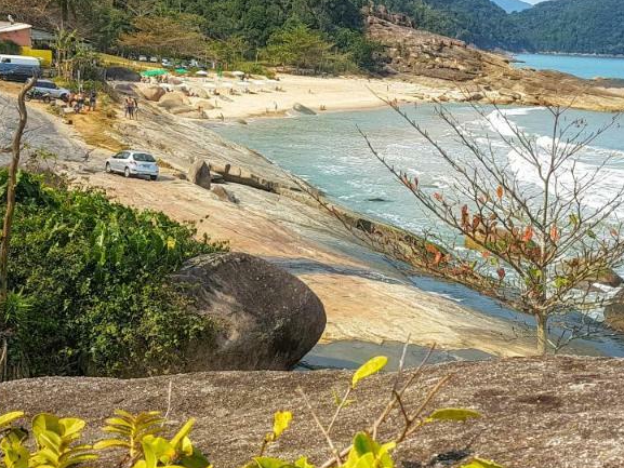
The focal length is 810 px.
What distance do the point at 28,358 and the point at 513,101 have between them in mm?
5591

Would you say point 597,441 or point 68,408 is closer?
point 597,441

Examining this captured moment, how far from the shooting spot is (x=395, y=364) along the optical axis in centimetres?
1094

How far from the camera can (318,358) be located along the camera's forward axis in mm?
13377

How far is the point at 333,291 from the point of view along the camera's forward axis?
57.7 ft

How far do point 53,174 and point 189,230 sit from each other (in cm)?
886

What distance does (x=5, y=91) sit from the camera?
39.9 meters

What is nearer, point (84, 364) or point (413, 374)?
point (413, 374)

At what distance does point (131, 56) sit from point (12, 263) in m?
73.7

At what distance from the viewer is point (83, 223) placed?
9892mm

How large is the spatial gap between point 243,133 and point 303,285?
4132cm

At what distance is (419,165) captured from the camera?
134ft

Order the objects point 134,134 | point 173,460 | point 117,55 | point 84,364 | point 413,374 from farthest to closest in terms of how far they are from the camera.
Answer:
1. point 117,55
2. point 134,134
3. point 84,364
4. point 413,374
5. point 173,460

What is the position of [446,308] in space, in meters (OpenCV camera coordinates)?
(3.05, 1.69, 18.07)

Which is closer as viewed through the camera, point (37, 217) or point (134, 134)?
point (37, 217)

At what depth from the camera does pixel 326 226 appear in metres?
25.1

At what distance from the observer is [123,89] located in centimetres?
5451

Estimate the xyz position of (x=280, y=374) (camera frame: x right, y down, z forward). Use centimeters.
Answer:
(-13, 61, 353)

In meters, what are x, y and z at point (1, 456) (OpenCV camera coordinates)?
(-0.72, 0.52, 1.95)

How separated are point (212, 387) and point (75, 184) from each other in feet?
53.6

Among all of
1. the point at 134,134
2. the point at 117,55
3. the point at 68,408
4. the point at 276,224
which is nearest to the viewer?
the point at 68,408

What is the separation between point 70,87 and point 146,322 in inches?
1556

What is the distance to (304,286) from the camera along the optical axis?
10800 mm
